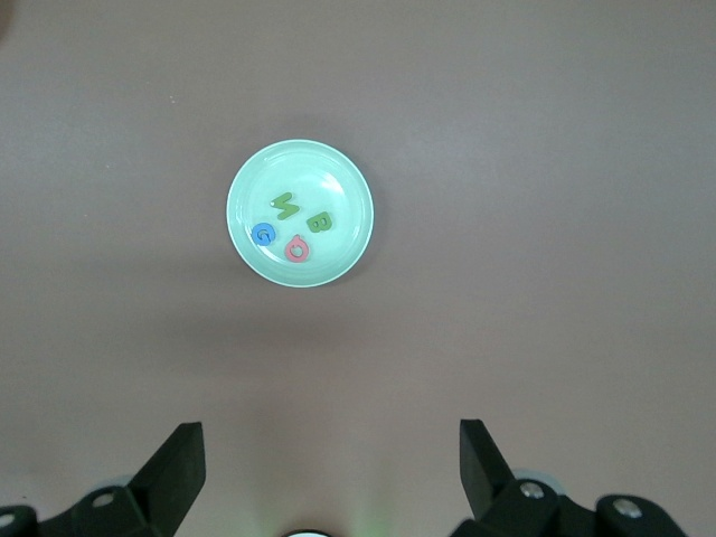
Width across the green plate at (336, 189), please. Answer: 19.8 cm.
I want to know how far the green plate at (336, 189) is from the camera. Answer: 60.0 cm.
